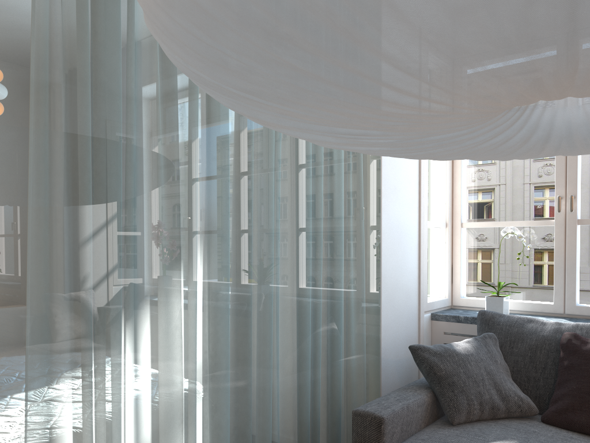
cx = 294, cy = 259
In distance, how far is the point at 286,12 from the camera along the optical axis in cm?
58

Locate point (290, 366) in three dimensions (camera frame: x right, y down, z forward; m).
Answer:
(-0.02, 0.45, 2.14)

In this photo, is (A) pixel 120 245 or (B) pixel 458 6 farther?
(A) pixel 120 245

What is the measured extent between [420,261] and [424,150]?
2.02 metres

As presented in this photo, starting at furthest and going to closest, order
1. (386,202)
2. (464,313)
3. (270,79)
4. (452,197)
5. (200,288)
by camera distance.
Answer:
(452,197), (464,313), (386,202), (200,288), (270,79)

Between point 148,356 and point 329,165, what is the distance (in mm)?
1215

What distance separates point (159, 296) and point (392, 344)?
1582 millimetres

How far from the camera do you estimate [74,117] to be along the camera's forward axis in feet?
4.59

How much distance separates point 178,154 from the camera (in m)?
1.68

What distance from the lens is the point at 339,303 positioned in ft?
7.94

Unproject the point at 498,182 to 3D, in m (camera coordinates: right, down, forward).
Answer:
(23.47, -8.92, 58.87)

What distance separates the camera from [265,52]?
2.24 ft

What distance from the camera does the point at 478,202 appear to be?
60408 mm

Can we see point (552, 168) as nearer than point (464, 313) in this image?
No

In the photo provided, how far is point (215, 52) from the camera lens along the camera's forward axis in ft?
2.42

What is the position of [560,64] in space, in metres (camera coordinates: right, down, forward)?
(0.31, -0.23, 0.60)

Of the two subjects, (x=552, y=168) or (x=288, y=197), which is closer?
(x=288, y=197)

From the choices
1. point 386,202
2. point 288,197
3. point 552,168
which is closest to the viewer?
point 288,197

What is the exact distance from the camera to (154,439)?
5.31ft

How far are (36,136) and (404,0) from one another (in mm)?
1130

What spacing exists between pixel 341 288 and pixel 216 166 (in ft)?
3.04

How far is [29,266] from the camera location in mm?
1315

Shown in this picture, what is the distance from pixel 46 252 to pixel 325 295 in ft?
4.18
